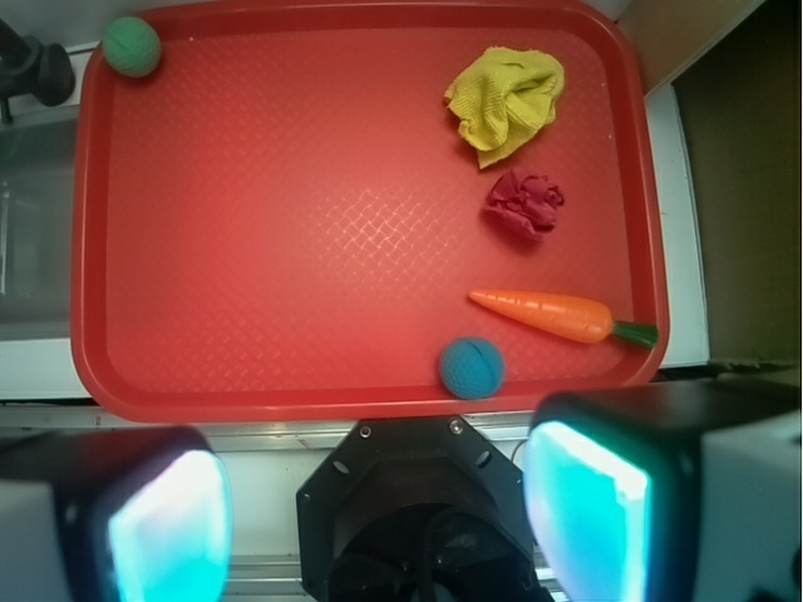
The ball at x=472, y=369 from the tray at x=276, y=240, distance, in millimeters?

155 millimeters

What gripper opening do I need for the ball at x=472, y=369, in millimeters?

40 millimeters

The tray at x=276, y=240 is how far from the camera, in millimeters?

283 millimeters

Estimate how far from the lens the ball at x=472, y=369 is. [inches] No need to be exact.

10 inches

